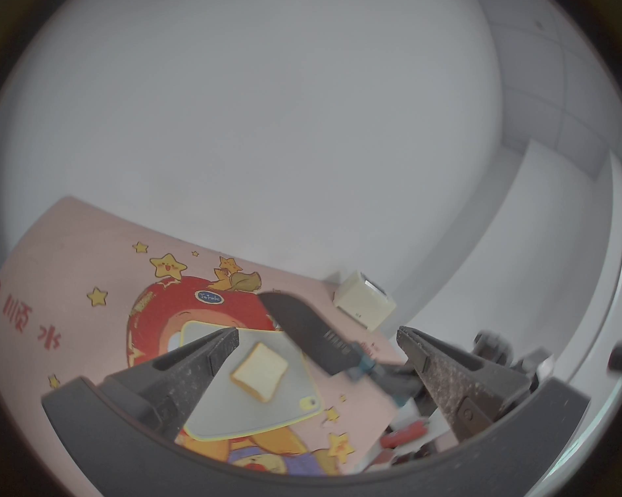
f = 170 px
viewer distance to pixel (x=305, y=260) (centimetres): 66
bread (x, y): (x=259, y=371)
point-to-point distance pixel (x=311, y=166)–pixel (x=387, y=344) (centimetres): 76
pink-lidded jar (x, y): Not in view.
